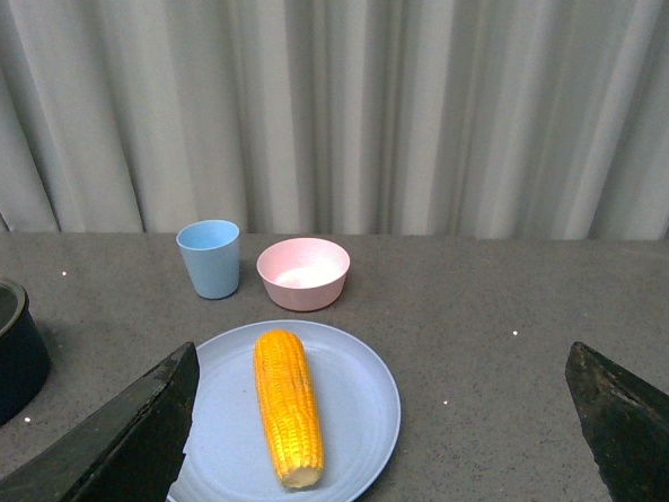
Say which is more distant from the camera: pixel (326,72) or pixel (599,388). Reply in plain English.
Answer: Pixel (326,72) is deeper.
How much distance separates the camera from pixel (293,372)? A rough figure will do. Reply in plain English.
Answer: It's roughly 41 cm from the lens.
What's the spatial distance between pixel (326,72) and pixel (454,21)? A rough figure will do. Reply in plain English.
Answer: I get 18 cm.
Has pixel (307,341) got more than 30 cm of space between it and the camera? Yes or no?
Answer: Yes.
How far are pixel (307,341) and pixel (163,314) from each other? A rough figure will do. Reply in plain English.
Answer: Around 20 cm.
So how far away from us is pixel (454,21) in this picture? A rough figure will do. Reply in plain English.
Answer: Roughly 58 cm from the viewpoint.
